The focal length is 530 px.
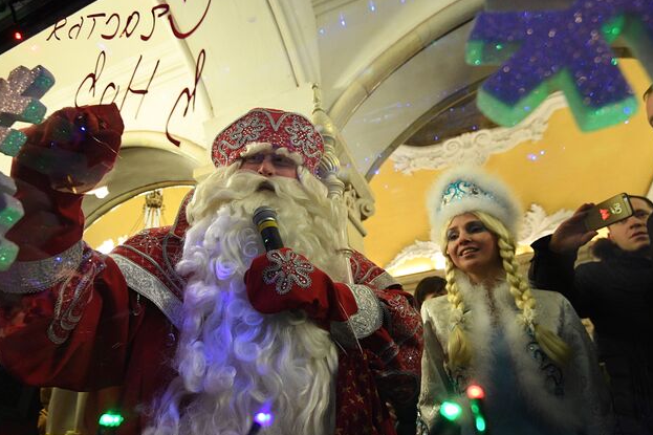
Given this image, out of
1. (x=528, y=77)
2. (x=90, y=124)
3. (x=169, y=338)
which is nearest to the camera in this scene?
(x=528, y=77)

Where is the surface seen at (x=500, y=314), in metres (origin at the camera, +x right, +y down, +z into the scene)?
(0.29, 0.16, 0.89)

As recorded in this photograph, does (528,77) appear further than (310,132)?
No

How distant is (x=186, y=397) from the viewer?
1.00 meters

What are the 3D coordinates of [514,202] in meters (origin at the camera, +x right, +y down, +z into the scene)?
(0.38, -0.03, 1.06)

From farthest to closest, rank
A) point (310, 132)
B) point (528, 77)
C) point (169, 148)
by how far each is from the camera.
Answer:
point (169, 148) > point (310, 132) > point (528, 77)

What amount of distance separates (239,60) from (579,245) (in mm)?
1300

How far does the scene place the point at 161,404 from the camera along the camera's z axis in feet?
3.23

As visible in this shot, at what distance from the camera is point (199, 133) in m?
2.32

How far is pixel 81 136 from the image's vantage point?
0.87 m

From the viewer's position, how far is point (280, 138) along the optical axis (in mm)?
1400

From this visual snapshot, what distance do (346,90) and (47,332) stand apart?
4.10 feet

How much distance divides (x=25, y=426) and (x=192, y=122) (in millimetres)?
1495

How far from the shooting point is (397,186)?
174 cm

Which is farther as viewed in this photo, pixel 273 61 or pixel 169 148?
pixel 169 148

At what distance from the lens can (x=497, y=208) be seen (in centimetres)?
103

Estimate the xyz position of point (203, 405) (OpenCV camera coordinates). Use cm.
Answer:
(-23, 35, 99)

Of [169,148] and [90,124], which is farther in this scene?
[169,148]

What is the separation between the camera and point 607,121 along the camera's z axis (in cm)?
74

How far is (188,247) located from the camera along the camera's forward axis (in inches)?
47.0

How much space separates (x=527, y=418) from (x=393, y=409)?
0.38 metres

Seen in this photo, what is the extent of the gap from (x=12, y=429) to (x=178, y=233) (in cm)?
52

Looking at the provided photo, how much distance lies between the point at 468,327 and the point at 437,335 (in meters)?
0.06
